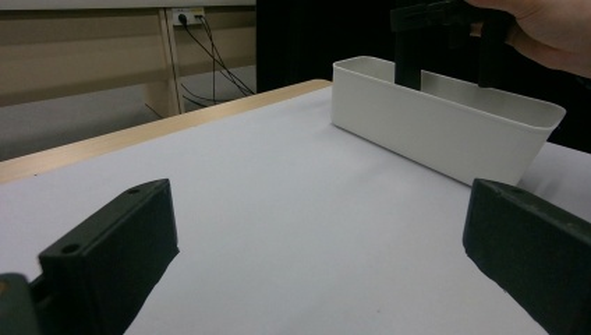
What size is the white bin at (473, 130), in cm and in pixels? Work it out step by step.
True size ≈ 25.9 cm
Opposite edges: (332, 98), (538, 151)
Size in pixels = √((538 − 332)² + (151 − 98)²) = 213 px
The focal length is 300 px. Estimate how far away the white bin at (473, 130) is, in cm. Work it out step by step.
Depth = focal length × true size / size in pixels = 300 × 25.9 / 213 = 36.5 cm
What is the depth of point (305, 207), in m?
0.324
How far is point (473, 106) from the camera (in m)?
0.403
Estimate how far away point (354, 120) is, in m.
0.448
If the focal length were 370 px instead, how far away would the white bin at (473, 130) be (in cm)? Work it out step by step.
Depth = focal length × true size / size in pixels = 370 × 25.9 / 213 = 45.0 cm
